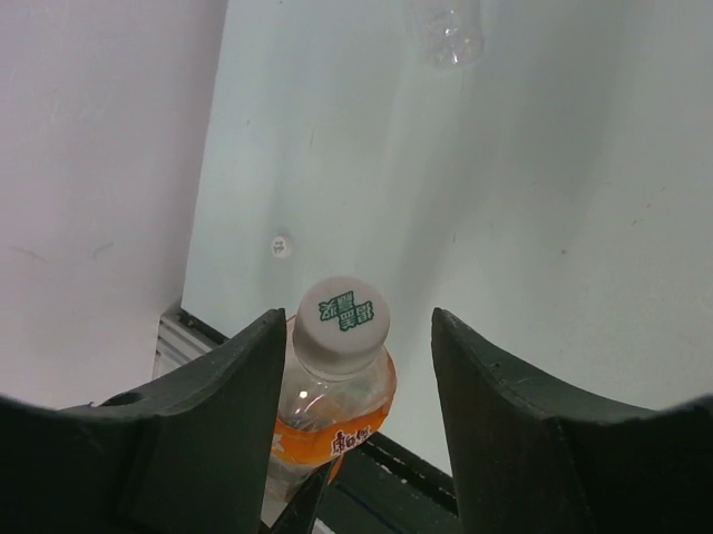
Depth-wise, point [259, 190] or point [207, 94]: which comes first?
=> point [259, 190]
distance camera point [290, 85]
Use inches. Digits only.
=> 23.3
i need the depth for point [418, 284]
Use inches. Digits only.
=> 18.4
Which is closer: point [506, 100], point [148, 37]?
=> point [506, 100]
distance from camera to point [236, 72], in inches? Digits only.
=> 26.2
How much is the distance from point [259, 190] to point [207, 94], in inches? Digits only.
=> 10.1
